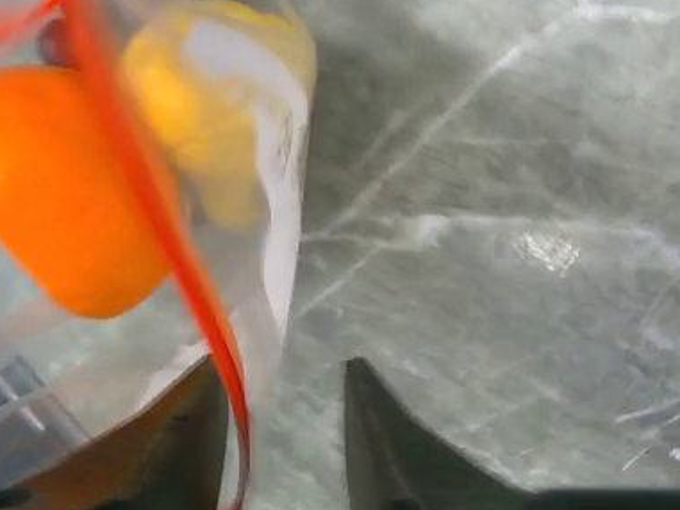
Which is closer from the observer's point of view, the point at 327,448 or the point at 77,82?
the point at 77,82

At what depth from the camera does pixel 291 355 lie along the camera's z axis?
33.5 centimetres

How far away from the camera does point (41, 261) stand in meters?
0.21

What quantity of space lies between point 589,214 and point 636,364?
55 mm

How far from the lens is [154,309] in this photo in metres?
0.38

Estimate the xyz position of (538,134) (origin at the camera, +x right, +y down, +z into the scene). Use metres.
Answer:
(0.069, -0.042, 0.251)

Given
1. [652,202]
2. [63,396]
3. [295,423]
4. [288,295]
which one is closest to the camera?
[652,202]

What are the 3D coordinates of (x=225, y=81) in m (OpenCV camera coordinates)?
(-0.036, -0.054, 0.220)

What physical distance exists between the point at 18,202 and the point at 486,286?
0.17 meters

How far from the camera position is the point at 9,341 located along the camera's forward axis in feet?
1.54

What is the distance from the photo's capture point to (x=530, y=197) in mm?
257

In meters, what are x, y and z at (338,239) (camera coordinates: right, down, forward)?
(-0.001, -0.006, 0.305)

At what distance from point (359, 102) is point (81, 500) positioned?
0.23 meters

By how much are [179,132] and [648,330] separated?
0.560 feet

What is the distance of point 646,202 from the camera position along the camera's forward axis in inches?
9.31

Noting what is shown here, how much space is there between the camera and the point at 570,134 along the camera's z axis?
245 millimetres

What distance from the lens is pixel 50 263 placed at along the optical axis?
0.690 feet

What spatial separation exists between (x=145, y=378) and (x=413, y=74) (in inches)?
9.31

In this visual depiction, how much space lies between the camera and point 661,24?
22.3 cm

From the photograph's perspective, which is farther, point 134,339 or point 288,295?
point 134,339

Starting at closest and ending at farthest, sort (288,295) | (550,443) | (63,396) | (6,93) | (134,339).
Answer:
(6,93) < (550,443) < (288,295) < (134,339) < (63,396)

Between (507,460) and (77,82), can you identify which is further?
(507,460)

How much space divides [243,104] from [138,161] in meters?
0.04
